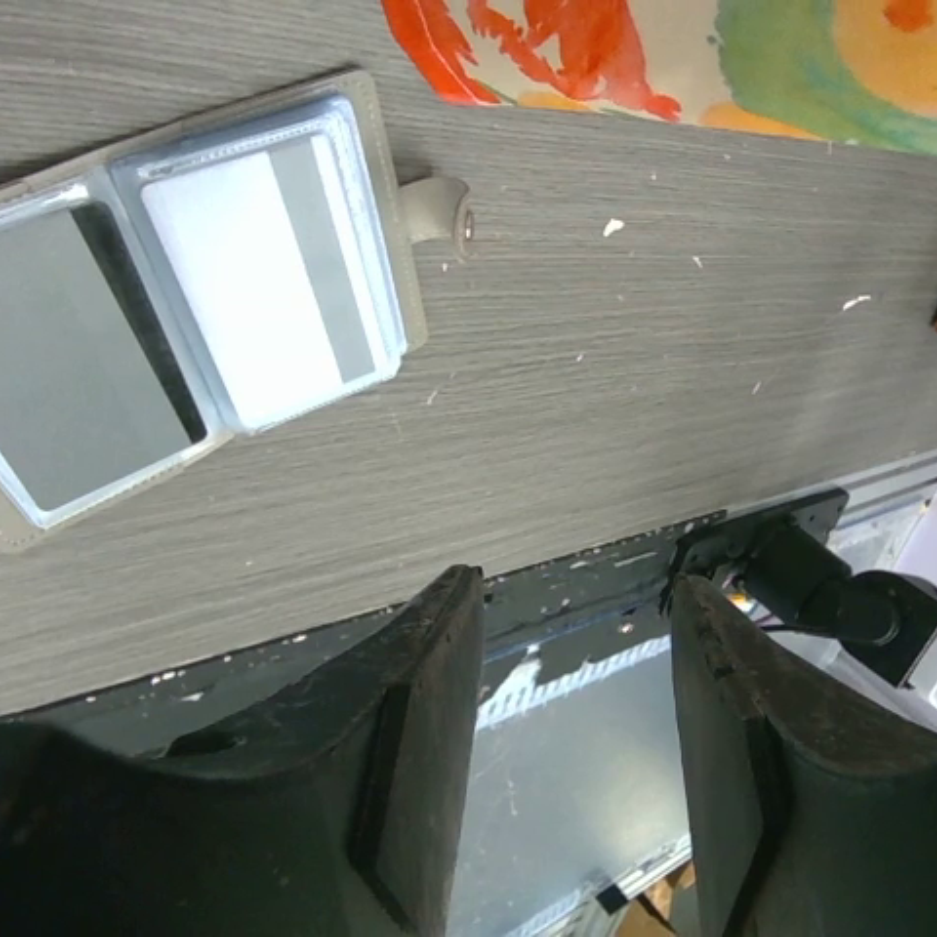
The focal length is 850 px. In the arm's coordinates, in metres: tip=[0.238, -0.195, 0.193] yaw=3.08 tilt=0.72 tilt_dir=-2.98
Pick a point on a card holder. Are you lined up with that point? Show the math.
Card holder: at (114, 313)
Spot straight below the gripper: (213, 250)
Error right in the image ≈ -0.029 m
Error up in the image ≈ -0.012 m
Image right, in the arm's axes = (cos(yaw), sin(yaw)) = (cos(3.08), sin(3.08)) = (-0.998, 0.062)
Image up, in the arm's axes = (-sin(yaw), cos(yaw)) = (-0.062, -0.998)
Move = error right × image right + error up × image up = -0.029 × (-0.998, 0.062) + (-0.012) × (-0.062, -0.998) = (0.030, 0.010) m
Target = tip + move = (0.238, -0.195) + (0.030, 0.010) = (0.268, -0.185) m
Distance to move = √(0.030² + 0.010²) = 0.032 m
Lined up (within 0.02 m)? 0.032 ≥ 0.02, so no
